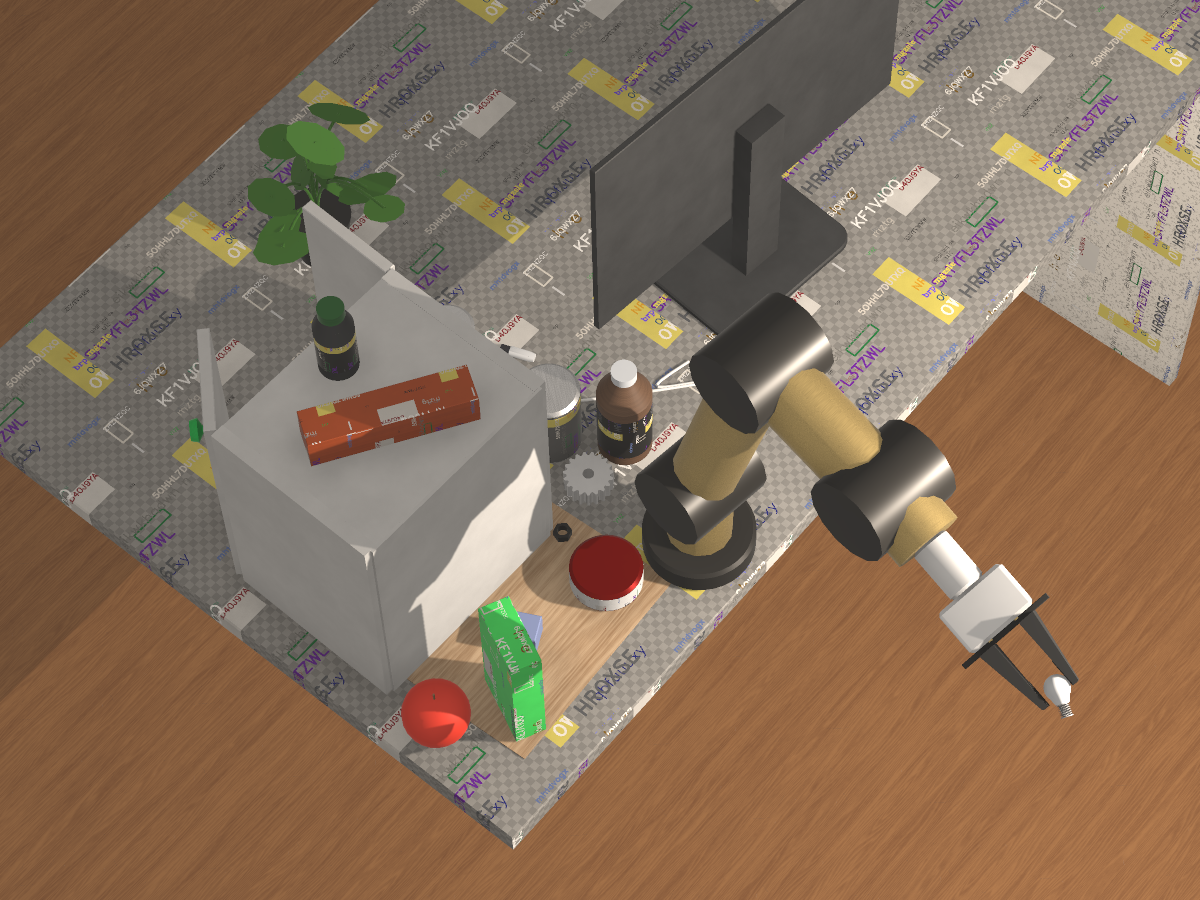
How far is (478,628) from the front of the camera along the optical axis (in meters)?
3.669

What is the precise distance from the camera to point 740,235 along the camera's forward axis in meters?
3.841

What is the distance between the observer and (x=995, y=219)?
395.0 cm

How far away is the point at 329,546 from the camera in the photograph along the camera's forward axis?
11.180 feet

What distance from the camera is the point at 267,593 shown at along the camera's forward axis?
3.676m

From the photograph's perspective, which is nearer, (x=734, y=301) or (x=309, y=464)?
(x=309, y=464)

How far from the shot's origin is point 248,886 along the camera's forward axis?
14.549ft

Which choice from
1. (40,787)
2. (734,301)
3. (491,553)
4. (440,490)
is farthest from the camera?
(40,787)

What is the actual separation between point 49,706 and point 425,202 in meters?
1.066

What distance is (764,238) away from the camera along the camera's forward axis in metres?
3.869

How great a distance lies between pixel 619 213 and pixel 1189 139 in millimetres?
1104

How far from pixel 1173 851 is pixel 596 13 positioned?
140.4cm

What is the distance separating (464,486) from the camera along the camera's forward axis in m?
3.443

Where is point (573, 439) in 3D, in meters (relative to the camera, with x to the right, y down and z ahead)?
(-0.031, -0.012, 3.754)

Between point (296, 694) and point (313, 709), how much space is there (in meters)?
0.035

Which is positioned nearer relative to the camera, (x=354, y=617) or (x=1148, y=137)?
(x=354, y=617)

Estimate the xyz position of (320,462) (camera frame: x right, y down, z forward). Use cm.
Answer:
(-29.5, 1.3, 340.6)
